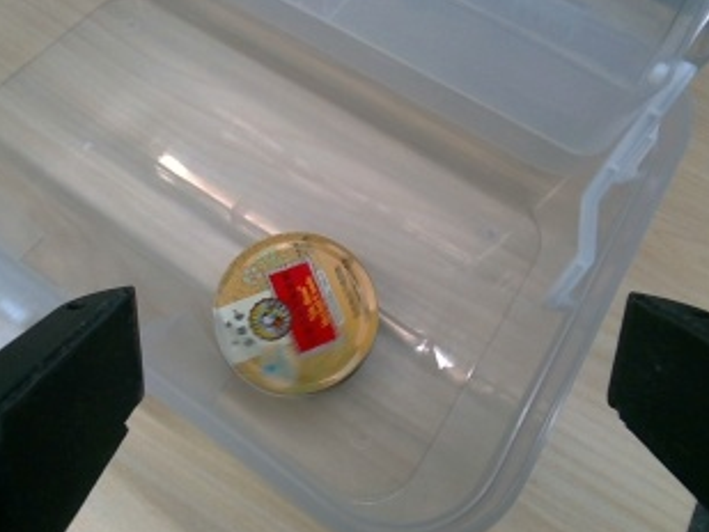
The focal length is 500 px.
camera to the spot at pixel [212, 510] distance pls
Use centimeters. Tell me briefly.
The spot at pixel [212, 510] sits about 20.4 cm away.
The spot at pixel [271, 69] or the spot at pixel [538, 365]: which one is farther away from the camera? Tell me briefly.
The farther one is the spot at pixel [271, 69].
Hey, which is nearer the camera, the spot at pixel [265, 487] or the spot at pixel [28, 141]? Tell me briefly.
It's the spot at pixel [265, 487].
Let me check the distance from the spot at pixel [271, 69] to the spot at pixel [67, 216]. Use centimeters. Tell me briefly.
~14.4 cm
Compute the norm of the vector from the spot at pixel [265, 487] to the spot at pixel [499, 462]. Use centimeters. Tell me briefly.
Looks like 10.2 cm.
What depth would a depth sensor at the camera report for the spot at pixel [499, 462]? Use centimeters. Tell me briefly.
It's about 22.2 cm away.
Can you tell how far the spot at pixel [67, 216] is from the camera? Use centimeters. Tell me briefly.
Approximately 25.0 cm.
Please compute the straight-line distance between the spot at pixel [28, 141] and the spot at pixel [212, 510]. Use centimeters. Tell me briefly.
The distance is about 22.0 cm.
